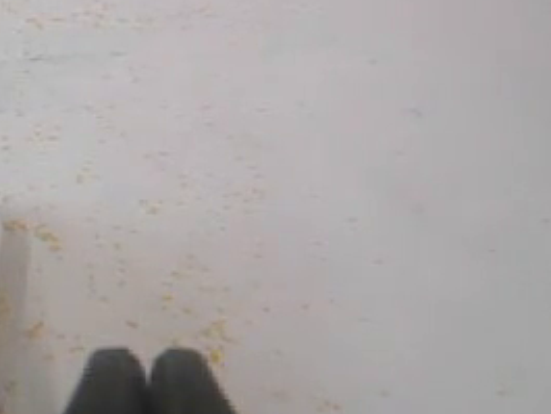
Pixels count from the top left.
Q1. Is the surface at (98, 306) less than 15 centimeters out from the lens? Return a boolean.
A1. False

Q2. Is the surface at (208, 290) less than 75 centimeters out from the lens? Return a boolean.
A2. True

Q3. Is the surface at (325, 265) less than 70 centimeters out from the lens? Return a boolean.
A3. True

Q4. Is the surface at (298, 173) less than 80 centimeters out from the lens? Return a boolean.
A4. True

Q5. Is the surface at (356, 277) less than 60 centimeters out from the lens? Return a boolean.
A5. True

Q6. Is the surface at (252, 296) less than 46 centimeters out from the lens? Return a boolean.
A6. True

